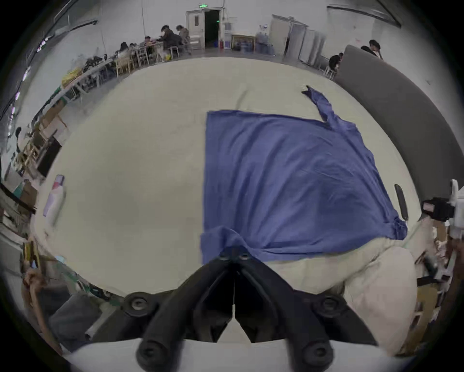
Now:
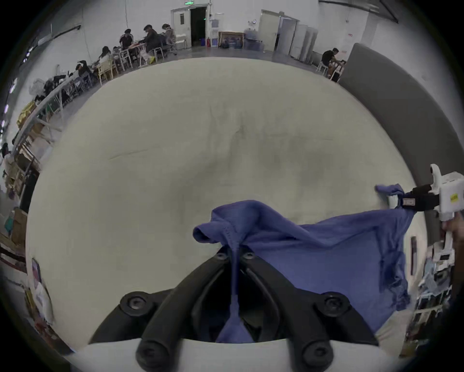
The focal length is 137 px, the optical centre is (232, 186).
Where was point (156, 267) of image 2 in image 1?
[194, 130]
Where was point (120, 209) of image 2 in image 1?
[174, 114]
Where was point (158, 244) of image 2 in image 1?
[197, 122]
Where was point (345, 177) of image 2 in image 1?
[311, 116]
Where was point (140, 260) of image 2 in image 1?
[184, 129]
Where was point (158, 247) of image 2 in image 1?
[197, 123]
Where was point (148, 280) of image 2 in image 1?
[187, 136]
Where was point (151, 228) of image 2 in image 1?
[194, 118]
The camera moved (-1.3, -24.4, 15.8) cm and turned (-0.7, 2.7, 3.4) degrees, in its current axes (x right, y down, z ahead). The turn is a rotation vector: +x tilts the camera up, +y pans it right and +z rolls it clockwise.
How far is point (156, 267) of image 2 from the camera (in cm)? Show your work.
Match in image 1: (194, 130)
Lens distortion: too large to triangulate
Depth ≈ 14.7 cm
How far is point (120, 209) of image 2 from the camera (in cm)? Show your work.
Match in image 1: (174, 114)
Lens distortion: too large to triangulate
Depth ≈ 17.7 cm
